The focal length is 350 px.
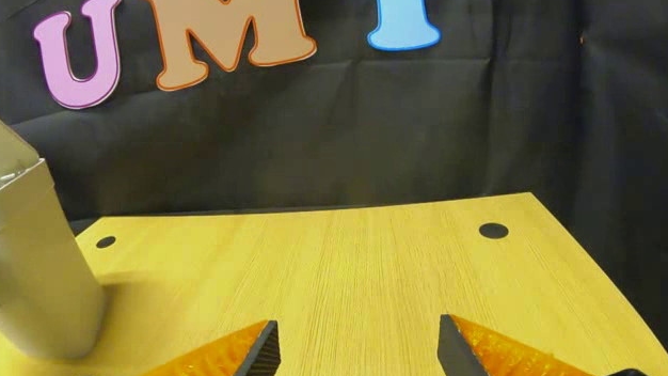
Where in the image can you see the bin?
(12, 264)

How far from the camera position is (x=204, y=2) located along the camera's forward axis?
59.6 centimetres

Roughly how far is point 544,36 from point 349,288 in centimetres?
70.3

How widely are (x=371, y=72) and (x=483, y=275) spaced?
468 mm

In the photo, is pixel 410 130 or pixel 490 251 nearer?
pixel 490 251

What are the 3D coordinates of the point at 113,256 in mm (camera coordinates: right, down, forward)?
(-458, 157, 612)

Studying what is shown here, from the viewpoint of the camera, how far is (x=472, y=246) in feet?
1.852

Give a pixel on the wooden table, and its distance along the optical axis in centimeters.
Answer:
(375,276), 51.3 centimeters

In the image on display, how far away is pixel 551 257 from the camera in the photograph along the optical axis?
0.493m

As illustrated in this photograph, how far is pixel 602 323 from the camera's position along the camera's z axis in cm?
32.6

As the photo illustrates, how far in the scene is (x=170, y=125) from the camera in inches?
28.19

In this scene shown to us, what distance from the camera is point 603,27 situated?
525mm

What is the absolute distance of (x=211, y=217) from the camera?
768mm

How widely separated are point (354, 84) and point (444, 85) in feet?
0.595

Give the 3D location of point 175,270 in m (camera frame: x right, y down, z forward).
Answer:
(-0.280, 0.162, 0.560)

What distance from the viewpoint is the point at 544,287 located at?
42.6 centimetres

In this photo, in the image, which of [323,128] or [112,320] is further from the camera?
[323,128]

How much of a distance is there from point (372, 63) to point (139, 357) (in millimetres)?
687
